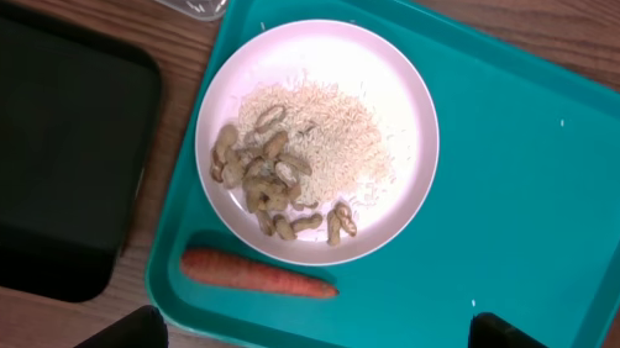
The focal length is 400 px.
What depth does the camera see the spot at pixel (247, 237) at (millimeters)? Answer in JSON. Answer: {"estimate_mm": 311}
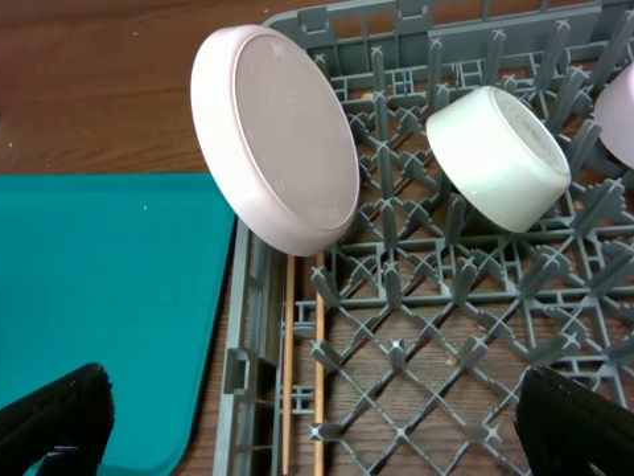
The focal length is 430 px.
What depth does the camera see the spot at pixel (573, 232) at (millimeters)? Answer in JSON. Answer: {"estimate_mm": 364}
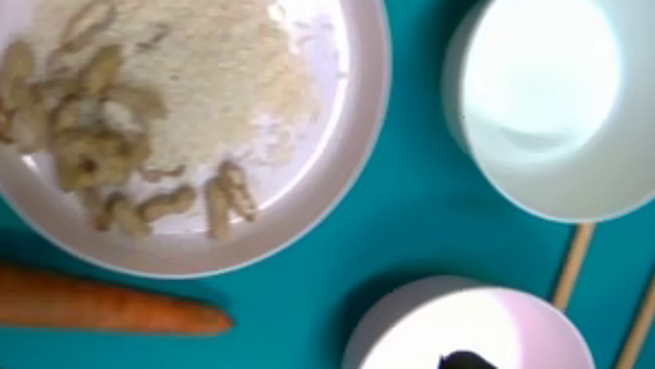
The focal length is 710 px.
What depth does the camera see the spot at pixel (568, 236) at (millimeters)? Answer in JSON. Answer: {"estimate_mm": 389}
